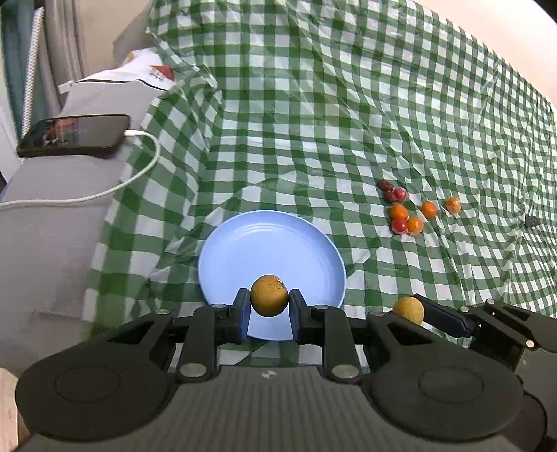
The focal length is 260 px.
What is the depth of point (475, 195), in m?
0.550
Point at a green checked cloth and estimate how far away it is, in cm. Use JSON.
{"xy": [331, 122], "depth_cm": 57.2}
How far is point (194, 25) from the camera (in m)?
0.440
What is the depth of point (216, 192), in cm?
44.0
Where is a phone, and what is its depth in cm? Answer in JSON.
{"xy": [75, 135], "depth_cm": 23.2}
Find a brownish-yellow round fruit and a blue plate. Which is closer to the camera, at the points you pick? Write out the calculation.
Brownish-yellow round fruit: at (269, 296), depth ≈ 13.7 cm
Blue plate: at (244, 250), depth ≈ 36.6 cm
Depths: 13.7 < 36.6
Closer to the camera: brownish-yellow round fruit
